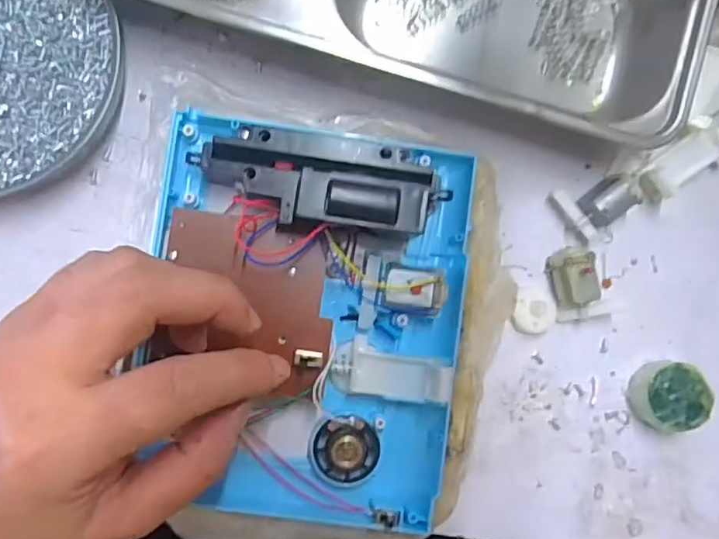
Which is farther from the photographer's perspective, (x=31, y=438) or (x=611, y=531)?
(x=611, y=531)

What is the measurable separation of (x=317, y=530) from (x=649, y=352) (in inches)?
7.36

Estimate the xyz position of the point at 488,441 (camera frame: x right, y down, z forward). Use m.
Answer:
(0.063, 0.086, 0.296)

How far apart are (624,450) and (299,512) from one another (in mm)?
167

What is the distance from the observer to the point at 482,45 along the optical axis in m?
0.299

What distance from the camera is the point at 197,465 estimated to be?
0.196m

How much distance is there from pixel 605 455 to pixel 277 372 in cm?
18.8

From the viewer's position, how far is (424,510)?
0.816 ft

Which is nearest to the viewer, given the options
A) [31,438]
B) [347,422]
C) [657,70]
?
[31,438]

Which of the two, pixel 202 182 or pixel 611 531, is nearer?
pixel 202 182

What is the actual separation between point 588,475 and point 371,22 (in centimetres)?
24.9

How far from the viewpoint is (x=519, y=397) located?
299 mm

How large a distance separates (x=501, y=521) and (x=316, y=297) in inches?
5.86

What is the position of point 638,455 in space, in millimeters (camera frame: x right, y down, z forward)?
(139, 93, 302)

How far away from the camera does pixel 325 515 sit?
25.0 centimetres

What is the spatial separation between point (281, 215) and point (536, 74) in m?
0.155

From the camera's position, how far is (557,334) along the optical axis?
30.0 centimetres

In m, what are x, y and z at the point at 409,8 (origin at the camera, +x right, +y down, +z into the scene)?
(0.024, -0.130, 0.295)

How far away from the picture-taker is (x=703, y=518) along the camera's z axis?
306mm

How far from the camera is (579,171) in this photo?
0.305 meters

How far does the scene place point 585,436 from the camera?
11.84 inches

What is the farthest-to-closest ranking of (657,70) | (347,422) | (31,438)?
(657,70)
(347,422)
(31,438)

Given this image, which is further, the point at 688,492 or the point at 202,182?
the point at 688,492
